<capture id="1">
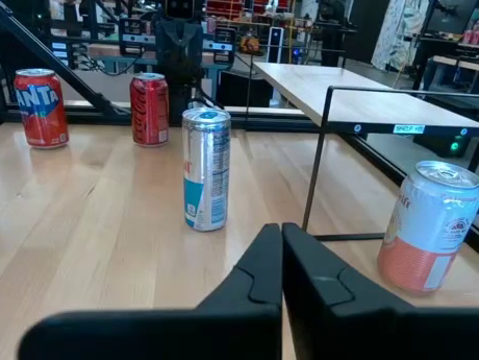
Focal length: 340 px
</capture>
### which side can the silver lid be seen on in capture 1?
Right.

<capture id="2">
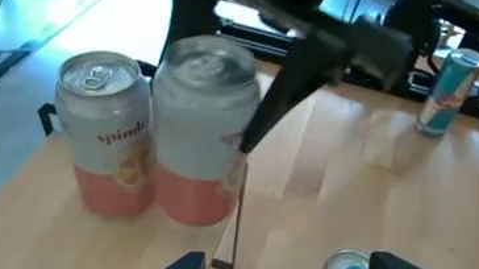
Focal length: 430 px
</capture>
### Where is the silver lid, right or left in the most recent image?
Left.

